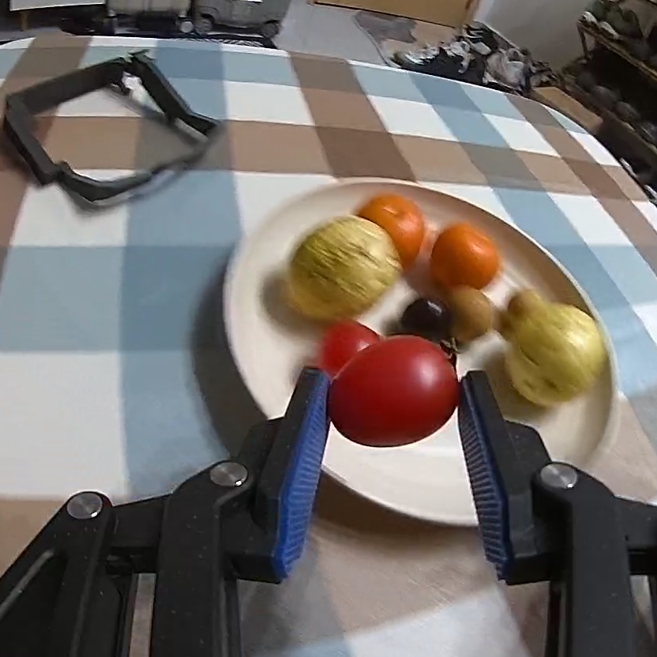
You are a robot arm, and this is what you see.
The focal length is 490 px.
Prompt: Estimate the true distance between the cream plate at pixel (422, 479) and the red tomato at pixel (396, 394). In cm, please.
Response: 11.6

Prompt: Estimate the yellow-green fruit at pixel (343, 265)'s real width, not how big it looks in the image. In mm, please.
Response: 59

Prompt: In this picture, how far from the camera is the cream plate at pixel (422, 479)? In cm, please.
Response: 21.3

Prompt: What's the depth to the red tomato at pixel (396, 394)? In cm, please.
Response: 12.1

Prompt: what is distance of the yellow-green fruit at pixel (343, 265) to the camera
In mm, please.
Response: 232

